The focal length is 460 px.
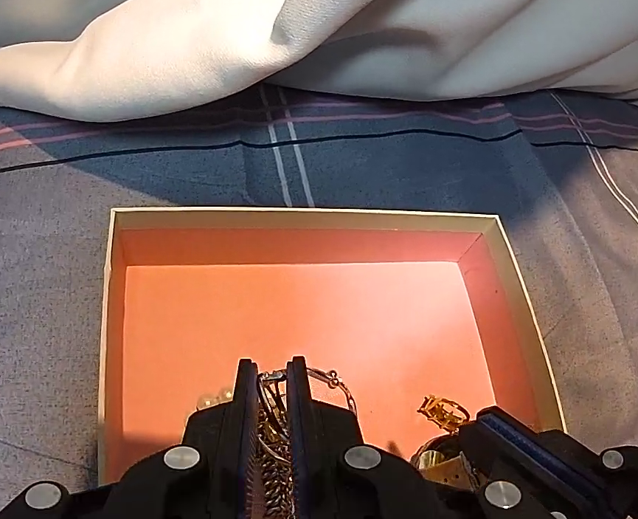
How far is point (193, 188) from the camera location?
0.257 m

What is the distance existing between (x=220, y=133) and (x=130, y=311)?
0.443 feet

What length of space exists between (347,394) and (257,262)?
0.083m

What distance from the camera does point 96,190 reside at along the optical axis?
241 millimetres

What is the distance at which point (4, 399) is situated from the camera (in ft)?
0.555

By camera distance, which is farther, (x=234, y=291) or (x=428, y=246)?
(x=428, y=246)

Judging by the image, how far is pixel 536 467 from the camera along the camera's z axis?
0.108 meters

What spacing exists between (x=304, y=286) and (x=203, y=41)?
134 millimetres

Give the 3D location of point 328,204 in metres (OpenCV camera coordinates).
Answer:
(0.006, -0.033, 0.273)

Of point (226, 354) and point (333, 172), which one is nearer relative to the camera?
point (226, 354)

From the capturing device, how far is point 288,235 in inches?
8.68

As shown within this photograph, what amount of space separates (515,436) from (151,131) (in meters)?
0.264

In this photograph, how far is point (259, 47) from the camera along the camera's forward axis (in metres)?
0.150

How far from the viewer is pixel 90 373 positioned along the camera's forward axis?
189 mm

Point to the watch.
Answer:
(442, 459)

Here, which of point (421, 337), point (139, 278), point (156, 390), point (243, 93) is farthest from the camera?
point (243, 93)

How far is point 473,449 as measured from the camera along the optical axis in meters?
0.130

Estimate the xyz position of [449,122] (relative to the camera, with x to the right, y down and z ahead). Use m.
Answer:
(0.104, -0.106, 0.334)
